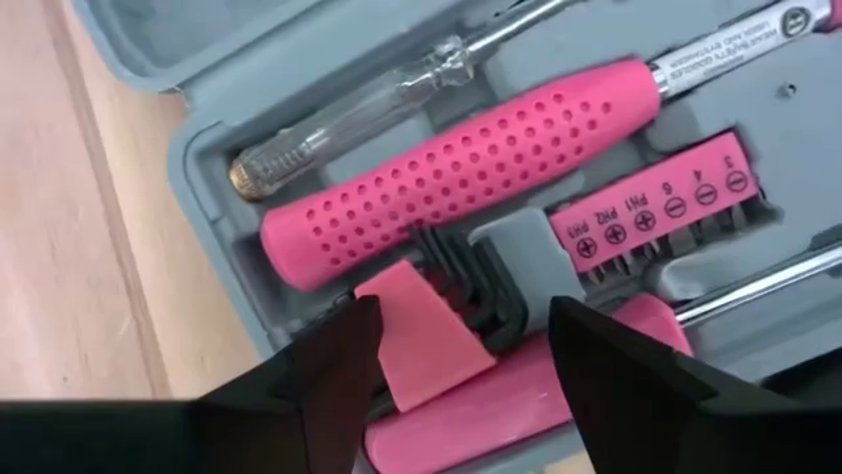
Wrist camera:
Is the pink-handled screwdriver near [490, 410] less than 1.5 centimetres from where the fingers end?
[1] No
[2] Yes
[1]
